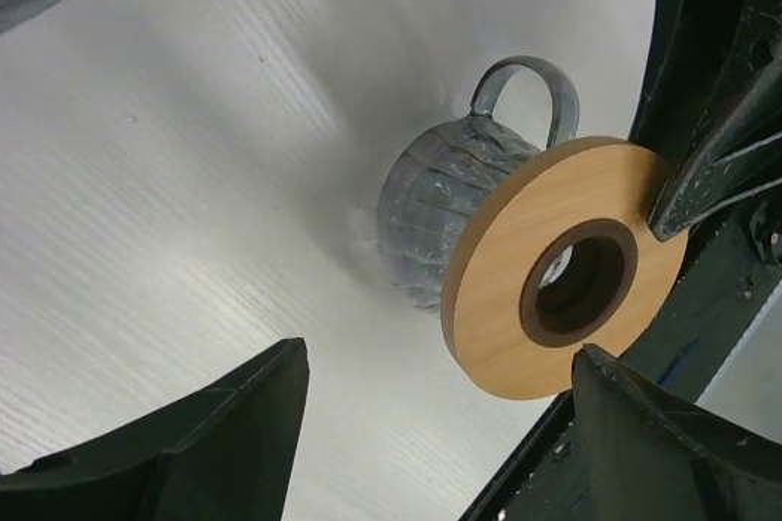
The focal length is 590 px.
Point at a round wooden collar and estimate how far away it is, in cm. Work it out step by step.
Location: (566, 212)
Edges: (462, 366), (662, 167)
Span in the image = √((662 - 462)² + (366 - 167)²) = 282 px
Physical span ≈ 11.2 cm
Distance = focal length · physical span / span in the image = 590 · 11.2 / 282 = 23.4 cm
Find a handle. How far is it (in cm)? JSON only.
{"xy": [479, 105], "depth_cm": 30.2}
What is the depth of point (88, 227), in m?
0.24
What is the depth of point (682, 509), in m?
0.08
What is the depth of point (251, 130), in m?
0.27
